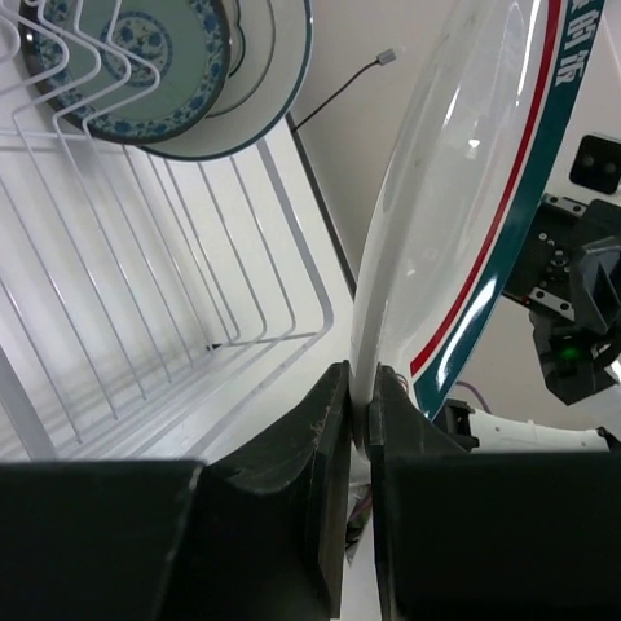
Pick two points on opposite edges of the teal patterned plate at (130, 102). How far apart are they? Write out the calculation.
True size ≈ 14.0 cm
Edge pixels: (30, 72), (227, 72)
Size in the image = 227 - 30 = 197 px
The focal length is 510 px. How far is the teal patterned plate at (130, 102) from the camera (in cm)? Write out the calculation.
Distance from the camera = focal length × true size / size in the image = 510 × 14.0 / 197 = 36.2 cm
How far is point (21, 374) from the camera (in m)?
0.302
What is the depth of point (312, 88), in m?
1.045
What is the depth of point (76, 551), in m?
0.030
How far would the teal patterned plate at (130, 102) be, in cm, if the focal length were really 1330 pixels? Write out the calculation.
Distance from the camera = focal length × true size / size in the image = 1330 × 14.0 / 197 = 94.5 cm
